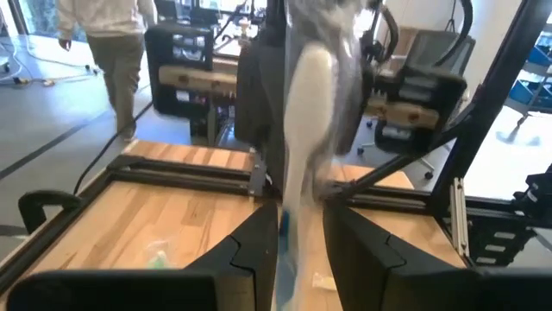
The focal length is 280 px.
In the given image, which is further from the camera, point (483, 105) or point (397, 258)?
point (483, 105)

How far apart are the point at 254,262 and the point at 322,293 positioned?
1.382 feet

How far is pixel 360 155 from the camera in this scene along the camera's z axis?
2.66 m

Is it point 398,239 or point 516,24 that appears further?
point 516,24

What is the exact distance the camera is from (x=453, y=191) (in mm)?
576

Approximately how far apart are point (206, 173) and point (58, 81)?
152.36 inches

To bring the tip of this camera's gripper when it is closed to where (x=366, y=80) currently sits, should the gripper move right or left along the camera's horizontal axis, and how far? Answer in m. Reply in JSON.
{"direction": "right", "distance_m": 0.036}

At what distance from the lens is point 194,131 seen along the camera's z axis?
8.394ft

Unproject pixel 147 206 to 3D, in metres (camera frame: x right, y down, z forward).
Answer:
(-0.261, 0.095, 0.554)

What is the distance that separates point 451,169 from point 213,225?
1.615ft

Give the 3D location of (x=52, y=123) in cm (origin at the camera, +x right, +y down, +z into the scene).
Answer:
(-205.3, -31.1, 251.4)

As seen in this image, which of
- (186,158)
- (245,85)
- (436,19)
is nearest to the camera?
(245,85)

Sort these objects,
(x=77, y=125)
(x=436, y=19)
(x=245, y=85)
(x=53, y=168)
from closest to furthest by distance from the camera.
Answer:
(x=245, y=85), (x=53, y=168), (x=77, y=125), (x=436, y=19)

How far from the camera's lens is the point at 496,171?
265.0cm

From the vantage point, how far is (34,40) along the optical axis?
4.16m

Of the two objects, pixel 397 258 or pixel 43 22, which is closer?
pixel 397 258

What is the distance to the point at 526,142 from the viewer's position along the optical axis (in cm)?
336.9

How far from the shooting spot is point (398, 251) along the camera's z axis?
65 mm

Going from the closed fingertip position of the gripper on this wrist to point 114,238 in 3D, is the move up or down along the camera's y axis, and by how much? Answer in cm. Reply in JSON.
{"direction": "down", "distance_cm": 11.9}

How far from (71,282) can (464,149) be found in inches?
25.34

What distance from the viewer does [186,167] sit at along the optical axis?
65.7 cm

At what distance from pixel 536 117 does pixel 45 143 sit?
5.49m

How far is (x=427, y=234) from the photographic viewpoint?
1.889ft

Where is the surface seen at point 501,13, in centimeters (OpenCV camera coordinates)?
(276.7, -178.7, 341.7)

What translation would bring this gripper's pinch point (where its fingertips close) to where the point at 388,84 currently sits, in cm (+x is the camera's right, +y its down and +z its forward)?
(5.5, -6.3, 5.5)

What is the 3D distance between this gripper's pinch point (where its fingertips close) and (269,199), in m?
0.51

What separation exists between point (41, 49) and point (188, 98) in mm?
5393
